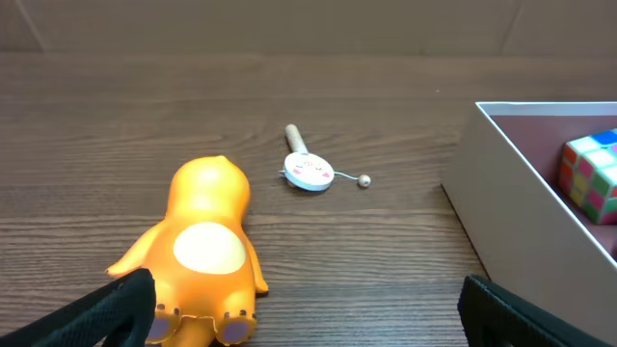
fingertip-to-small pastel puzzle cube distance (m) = 0.29
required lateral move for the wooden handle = left
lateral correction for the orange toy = left
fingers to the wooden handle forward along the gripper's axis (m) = 0.26
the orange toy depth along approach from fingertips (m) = 0.06
